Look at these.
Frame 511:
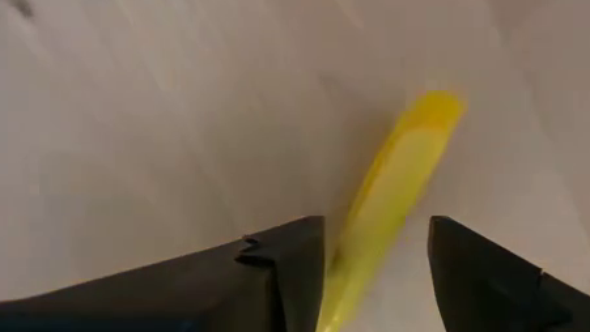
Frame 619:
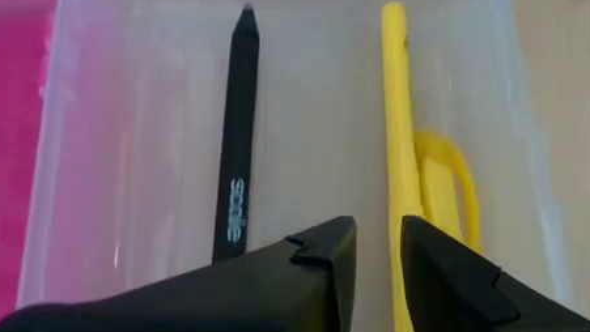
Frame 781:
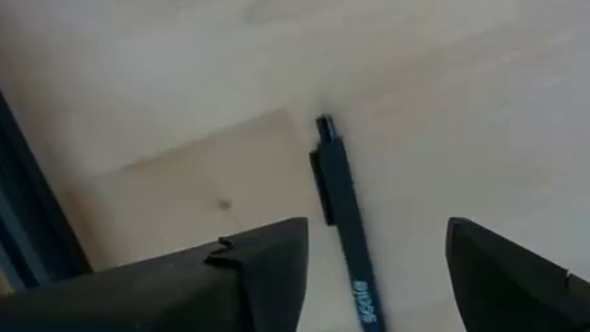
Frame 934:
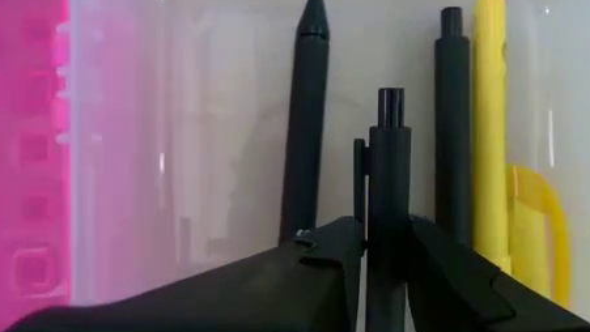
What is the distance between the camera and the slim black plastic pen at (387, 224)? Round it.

0.10 meters

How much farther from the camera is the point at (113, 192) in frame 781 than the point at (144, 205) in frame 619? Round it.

0.03 meters

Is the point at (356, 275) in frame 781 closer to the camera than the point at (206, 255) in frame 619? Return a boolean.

False

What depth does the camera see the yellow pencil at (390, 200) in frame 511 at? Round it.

0.11 meters

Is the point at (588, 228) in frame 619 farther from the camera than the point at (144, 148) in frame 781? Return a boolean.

False

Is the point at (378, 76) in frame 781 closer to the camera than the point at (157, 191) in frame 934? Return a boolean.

False

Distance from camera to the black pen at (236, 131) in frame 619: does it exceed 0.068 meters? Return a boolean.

True

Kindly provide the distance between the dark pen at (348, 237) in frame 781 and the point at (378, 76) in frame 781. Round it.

0.06 meters

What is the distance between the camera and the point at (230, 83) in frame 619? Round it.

0.15 meters

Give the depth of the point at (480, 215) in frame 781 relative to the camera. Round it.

0.15 meters

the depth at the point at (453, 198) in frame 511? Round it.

0.11 meters

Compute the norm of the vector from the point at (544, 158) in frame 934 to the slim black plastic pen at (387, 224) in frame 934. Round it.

0.07 meters

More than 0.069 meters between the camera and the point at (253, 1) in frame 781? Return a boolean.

True

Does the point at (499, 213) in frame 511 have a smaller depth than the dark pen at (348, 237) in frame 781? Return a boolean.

True

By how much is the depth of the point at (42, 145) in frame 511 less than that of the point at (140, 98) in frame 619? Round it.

0.05 meters

